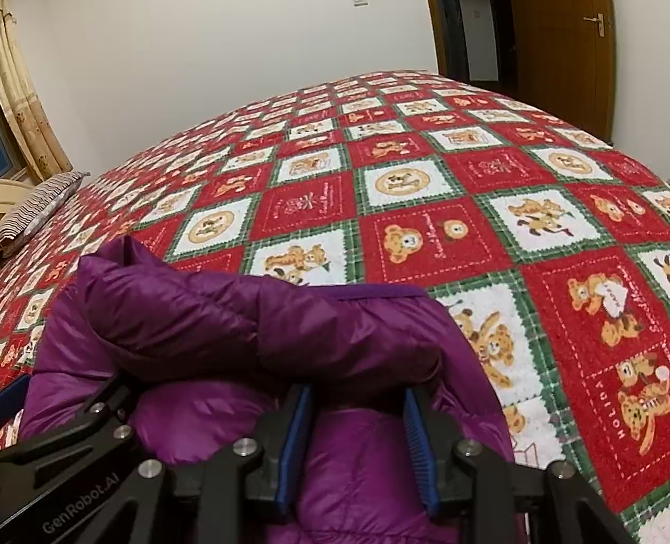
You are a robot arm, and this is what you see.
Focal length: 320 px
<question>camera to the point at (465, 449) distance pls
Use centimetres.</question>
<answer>6.6 centimeters</answer>
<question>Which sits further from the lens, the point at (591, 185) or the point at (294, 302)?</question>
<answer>the point at (591, 185)</answer>
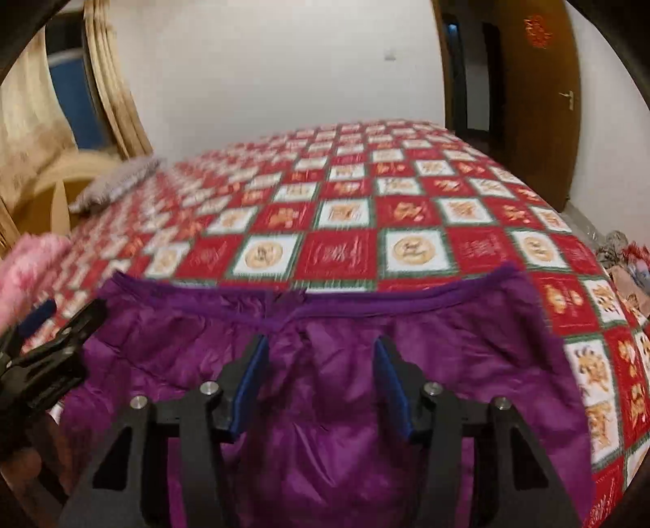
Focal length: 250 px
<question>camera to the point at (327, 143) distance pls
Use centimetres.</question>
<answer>75.4 centimeters</answer>
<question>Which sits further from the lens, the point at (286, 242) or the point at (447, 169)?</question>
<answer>the point at (447, 169)</answer>
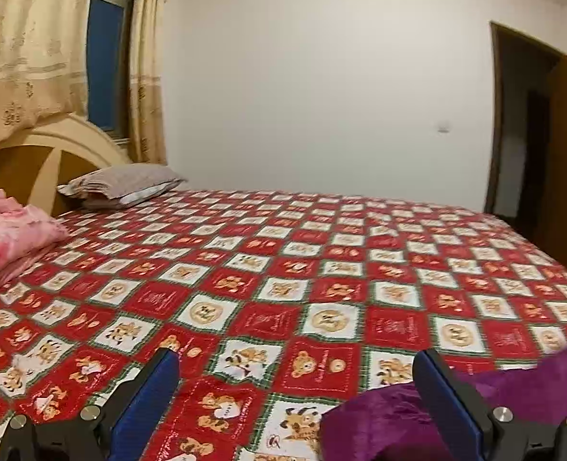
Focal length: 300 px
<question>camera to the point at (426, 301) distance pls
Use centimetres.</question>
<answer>44.2 centimeters</answer>
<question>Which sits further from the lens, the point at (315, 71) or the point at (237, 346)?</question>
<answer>the point at (315, 71)</answer>
